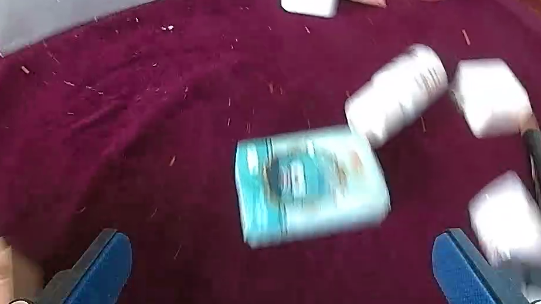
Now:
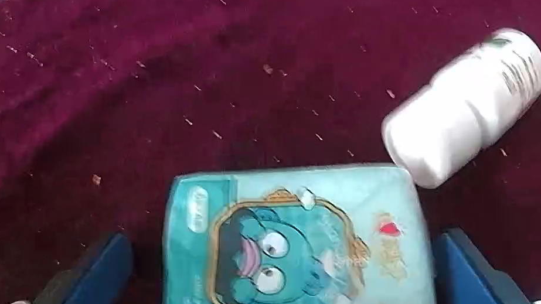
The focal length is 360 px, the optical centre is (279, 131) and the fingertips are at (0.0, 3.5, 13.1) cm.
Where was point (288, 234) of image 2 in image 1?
[304, 165]
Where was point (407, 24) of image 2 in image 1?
[356, 55]
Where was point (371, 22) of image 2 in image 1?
[333, 55]
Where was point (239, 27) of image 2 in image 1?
[246, 63]
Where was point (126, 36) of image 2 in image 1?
[167, 72]
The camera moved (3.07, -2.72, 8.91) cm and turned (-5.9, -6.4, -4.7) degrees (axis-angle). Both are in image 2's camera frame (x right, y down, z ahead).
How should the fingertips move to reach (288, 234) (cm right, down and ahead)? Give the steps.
Same point in image 1: (304, 165)
Lens distortion: small
Without the rotation = (304, 165) rotated by (5.9, 6.4, 4.7) degrees = (343, 132)
Disparity in y = 132 - 234 = -102 px
Pixels from centre = 132 - 131 = 1 px
Depth = (focal length × move down - pixels from centre × move ahead) / disparity = (360 × (-2.72) - 1 × 8.91) / (-102) = (-979.2 - 8.91) / (-102) = -988.11 / (-102) = 9.7 cm
Right of the camera = (x - centre x) × depth / focal length = (288 - 279) × 9.7 / 360 = 0.2 cm
Down from the camera = (y - centre y) × depth / focal length = (234 - 131) × 9.7 / 360 = 2.8 cm
From the fingertips = (right, down, depth) - fingertips = (0.2, 2.8, 9.7) - (0.0, 3.5, 13.1) = (0.2, -0.7, -3.4) cm
Between the fingers? maybe
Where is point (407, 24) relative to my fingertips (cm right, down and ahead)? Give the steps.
Same point in image 1: (356, 55)
Lens distortion: too large to triangulate
Depth ≈ 17.1 cm
Right of the camera ≈ 6.6 cm
Down from the camera ≈ -5.5 cm
From the fingertips = (right, down, depth) - fingertips = (6.6, -5.5, 17.1) - (0.0, 3.5, 13.1) = (6.6, -9.0, 4.0) cm
Between the fingers? no
